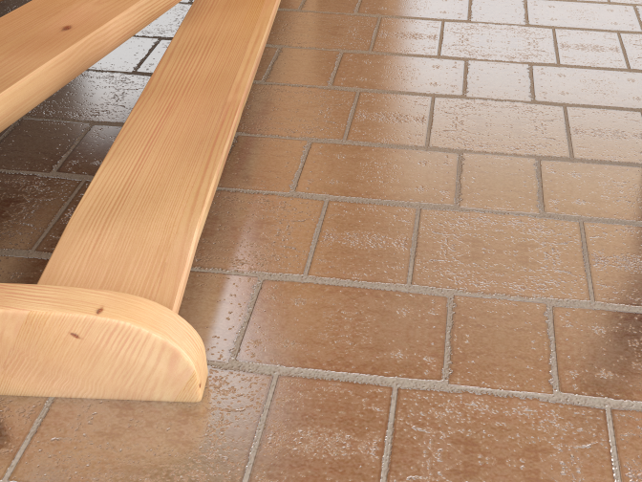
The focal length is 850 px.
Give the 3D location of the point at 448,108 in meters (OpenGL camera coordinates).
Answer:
(0.50, 0.52, -3.31)

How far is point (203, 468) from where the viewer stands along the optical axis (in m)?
1.88

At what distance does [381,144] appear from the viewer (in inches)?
121

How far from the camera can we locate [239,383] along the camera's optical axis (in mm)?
2098

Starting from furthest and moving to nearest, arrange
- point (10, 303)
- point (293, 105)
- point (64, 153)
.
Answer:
point (293, 105) > point (64, 153) > point (10, 303)

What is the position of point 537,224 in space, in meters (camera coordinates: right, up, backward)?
(0.68, 0.05, -2.65)

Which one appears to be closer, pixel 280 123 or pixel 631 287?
pixel 631 287

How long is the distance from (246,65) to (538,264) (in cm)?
134

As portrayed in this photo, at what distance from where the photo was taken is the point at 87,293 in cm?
197

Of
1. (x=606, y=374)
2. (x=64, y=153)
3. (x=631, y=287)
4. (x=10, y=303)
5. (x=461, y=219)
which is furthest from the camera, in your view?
(x=64, y=153)

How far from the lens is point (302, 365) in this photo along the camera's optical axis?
7.03 ft

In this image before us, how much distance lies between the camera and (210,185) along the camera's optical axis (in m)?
2.48

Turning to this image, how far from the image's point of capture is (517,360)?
2149 millimetres

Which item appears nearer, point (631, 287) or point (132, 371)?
point (132, 371)

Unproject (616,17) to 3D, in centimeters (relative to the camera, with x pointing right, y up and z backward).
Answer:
(144, 108, -410)

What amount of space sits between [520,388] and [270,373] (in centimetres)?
62

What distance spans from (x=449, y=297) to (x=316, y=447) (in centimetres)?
65

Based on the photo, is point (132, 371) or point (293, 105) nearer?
point (132, 371)

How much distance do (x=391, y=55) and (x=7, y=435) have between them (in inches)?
94.0

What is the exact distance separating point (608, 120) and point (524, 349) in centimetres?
141

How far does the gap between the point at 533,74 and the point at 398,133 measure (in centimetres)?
80

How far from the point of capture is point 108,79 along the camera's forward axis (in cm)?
353

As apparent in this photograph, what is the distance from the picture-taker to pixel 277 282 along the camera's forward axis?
2.43 m
